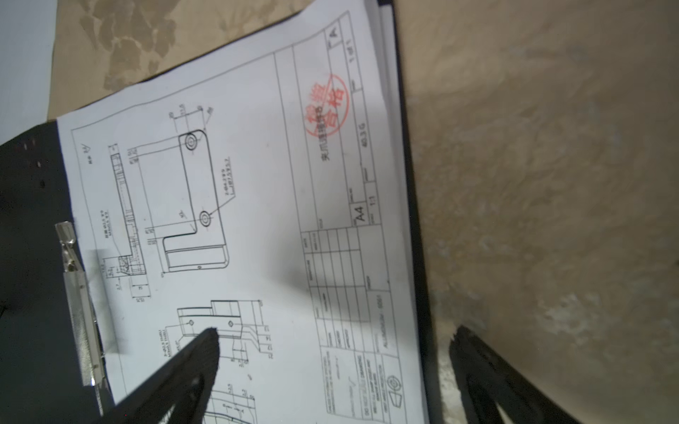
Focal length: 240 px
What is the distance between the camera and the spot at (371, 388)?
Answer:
The z-distance from the camera to the spot at (371, 388) is 116 millimetres.
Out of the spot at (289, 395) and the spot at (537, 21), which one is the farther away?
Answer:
Of the spot at (289, 395) and the spot at (537, 21), the more remote from the camera is the spot at (289, 395).
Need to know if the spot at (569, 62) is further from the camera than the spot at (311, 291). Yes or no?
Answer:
no
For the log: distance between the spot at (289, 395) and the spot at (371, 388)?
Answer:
The real-world distance between the spot at (289, 395) and the spot at (371, 388) is approximately 48 millimetres.
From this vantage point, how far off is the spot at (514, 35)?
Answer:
The spot at (514, 35) lies at roughly 87 millimetres from the camera.
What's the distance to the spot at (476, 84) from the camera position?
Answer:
The spot at (476, 84) is at a depth of 92 millimetres.
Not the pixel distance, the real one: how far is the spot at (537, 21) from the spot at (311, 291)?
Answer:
The 3D distance between the spot at (537, 21) and the spot at (311, 291) comes to 136 millimetres.
